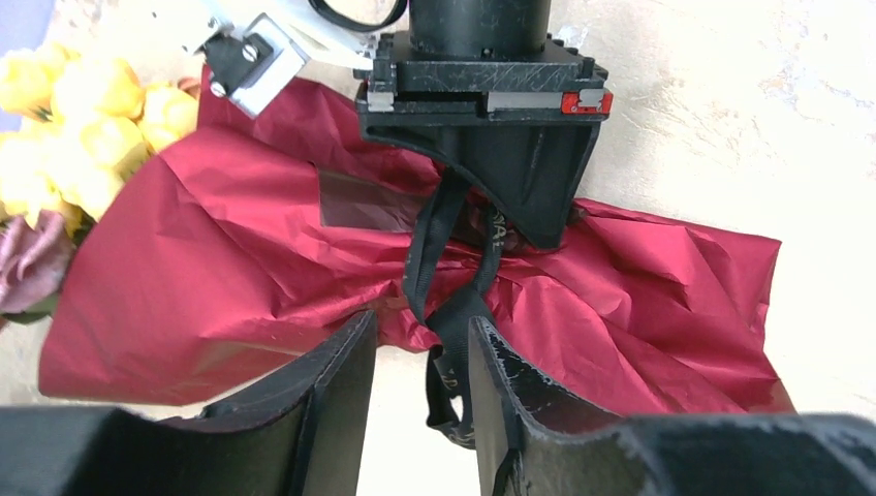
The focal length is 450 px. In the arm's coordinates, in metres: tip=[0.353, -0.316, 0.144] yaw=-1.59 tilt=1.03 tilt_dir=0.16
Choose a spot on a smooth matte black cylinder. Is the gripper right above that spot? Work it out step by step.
Smooth matte black cylinder: at (461, 28)
Going straight down, the gripper lands at: (493, 324)
Error right in the picture ≈ 0.015 m (measured parallel to the ground, though from here the point appears left of the landing spot)
Error up in the picture ≈ 0.103 m
Picture right, in the arm's axes = (cos(yaw), sin(yaw)) = (cos(-1.59), sin(-1.59)) = (-0.019, -1.000)
Picture up, in the arm's axes = (-sin(yaw), cos(yaw)) = (1.000, -0.019)
Move = error right * picture right + error up * picture up = 0.015 * (-0.019, -1.000) + 0.103 * (1.000, -0.019) = (0.103, -0.017) m
Target = tip + move = (0.353, -0.316) + (0.103, -0.017) = (0.456, -0.333) m
Length of the move = sqrt(0.103^2 + (-0.017)^2) = 0.104 m
Lined up (within 0.02 m)? 0.104 >= 0.02, so no
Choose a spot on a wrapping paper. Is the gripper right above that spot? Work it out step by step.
Wrapping paper: at (245, 247)
Going straight down, the gripper lands at: (493, 324)
Error right in the picture ≈ -0.091 m
Error up in the picture ≈ 0.033 m
Picture right, in the arm's axes = (cos(yaw), sin(yaw)) = (cos(-1.59), sin(-1.59)) = (-0.019, -1.000)
Picture up, in the arm's axes = (-sin(yaw), cos(yaw)) = (1.000, -0.019)
Move = error right * picture right + error up * picture up = -0.091 * (-0.019, -1.000) + 0.033 * (1.000, -0.019) = (0.035, 0.090) m
Target = tip + move = (0.353, -0.316) + (0.035, 0.090) = (0.388, -0.226) m
Length of the move = sqrt(0.035^2 + 0.090^2) = 0.097 m
Lined up (within 0.02 m)? 0.097 >= 0.02, so no
